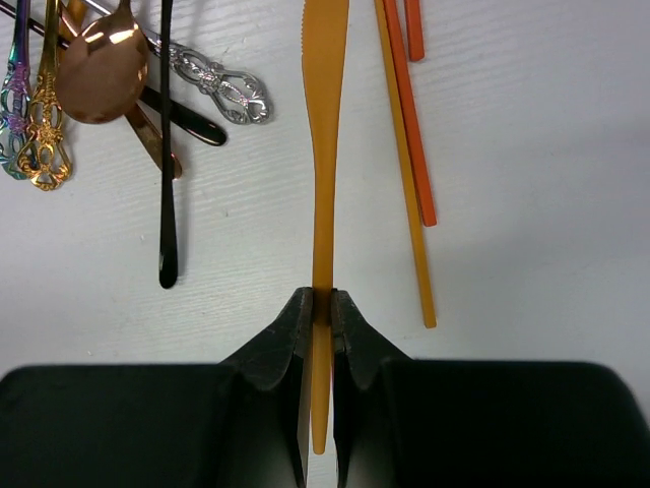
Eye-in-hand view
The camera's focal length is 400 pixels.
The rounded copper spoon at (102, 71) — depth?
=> 19.1 cm.
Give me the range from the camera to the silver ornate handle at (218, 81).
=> 20.4 cm.
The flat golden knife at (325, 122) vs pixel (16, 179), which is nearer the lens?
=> The flat golden knife at (325, 122).
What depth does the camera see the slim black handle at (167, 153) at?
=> 21.3 cm.
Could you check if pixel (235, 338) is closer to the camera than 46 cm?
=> Yes.
